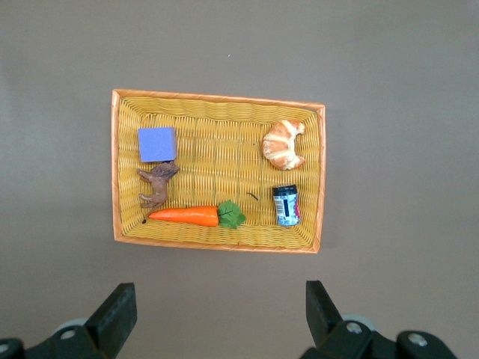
The yellow tray located at (216, 98) — depth, in cm? Return JSON. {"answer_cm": 50.8}
Is the yellow tray located at (216, 98) located at the right of the gripper, in this picture? Return JSON. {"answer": false}
Teleop check: in the wrist view, should I jog up or down to line up with the yellow tray located at (216, 98), and how far, in cm? Return JSON. Positive means up. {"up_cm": 16.3}
